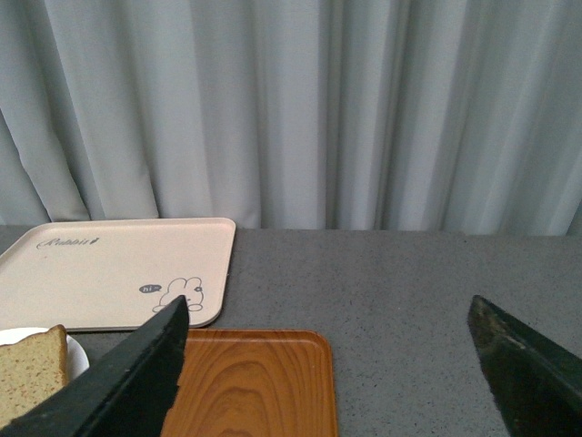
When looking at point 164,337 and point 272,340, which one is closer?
point 164,337

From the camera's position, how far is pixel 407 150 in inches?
24.75

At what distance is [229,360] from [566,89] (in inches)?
25.18

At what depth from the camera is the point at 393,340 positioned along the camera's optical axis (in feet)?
1.474

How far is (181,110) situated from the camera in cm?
57.8

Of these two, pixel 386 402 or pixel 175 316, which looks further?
pixel 386 402

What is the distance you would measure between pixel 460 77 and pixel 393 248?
0.954ft

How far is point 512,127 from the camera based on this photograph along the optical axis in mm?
571

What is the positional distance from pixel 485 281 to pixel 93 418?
59.0 cm

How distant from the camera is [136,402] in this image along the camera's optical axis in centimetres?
7.2

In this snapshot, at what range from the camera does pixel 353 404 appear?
37.6 cm

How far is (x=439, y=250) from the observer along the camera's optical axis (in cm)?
62.3

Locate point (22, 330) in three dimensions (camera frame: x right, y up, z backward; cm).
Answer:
(-32.3, -12.8, -43.0)

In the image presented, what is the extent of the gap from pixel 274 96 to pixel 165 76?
0.553ft

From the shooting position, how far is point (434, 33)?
1.735 feet

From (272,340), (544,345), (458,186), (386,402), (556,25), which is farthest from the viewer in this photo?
(458,186)

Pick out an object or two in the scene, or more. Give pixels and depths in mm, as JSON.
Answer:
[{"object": "orange tray", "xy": [255, 382], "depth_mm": 396}]

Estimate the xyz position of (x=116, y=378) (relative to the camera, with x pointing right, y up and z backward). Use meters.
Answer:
(-0.033, -0.029, -0.068)
